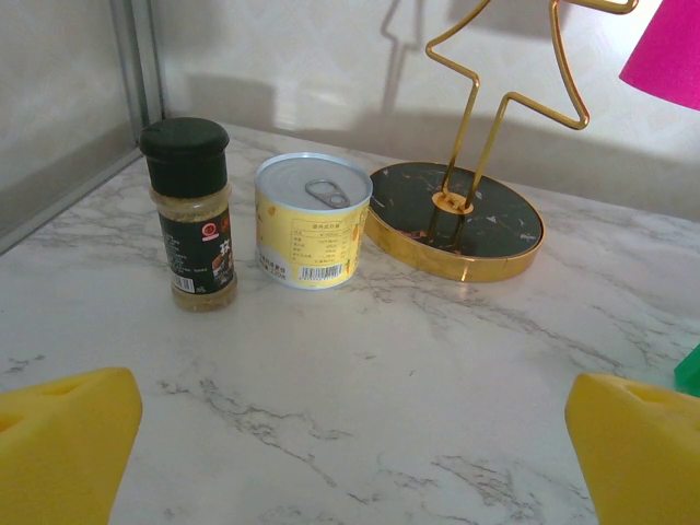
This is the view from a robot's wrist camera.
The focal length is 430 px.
Turning the photo upside down by flipping it top to bottom, on which side would the dark-capped spice jar appear, left or right? -> left
Relative to the dark-capped spice jar, which way, right or left in the camera view, is the gripper's sideways misalignment? -> right
